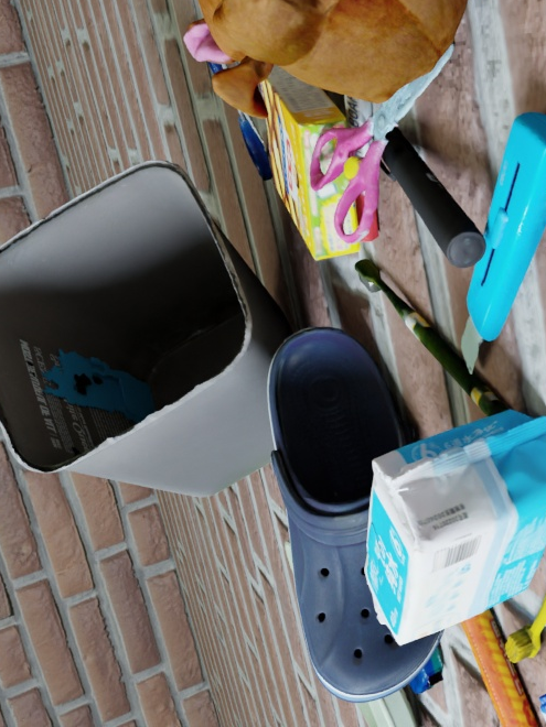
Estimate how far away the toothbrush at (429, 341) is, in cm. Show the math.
Edges: (358, 260), (500, 413)
Physical size across the view ≈ 12.5 cm
Size in the image = √((500 - 358)² + (413 - 260)²) = 209 px
Focal length ≈ 1010 px
Depth = focal length × physical size / size in the image = 1010 × 12.5 / 209 = 60.4 cm
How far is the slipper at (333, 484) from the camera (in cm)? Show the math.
Edges: (316, 327), (380, 697)
Physical size across the view ≈ 24.8 cm
Size in the image = √((380 - 316)² + (697 - 327)²) = 375 px
Depth = focal length × physical size / size in the image = 1010 × 24.8 / 375 = 66.8 cm
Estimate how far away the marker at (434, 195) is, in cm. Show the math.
Edges: (386, 136), (477, 261)
Physical size across the view ≈ 7.9 cm
Size in the image = √((477 - 386)² + (261 - 136)²) = 155 px
Depth = focal length × physical size / size in the image = 1010 × 7.9 / 155 = 51.5 cm
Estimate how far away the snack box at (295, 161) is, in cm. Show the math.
Edges: (284, 69), (316, 260)
Physical size across the view ≈ 12.5 cm
Size in the image = √((316 - 284)² + (260 - 69)²) = 194 px
Depth = focal length × physical size / size in the image = 1010 × 12.5 / 194 = 65.1 cm
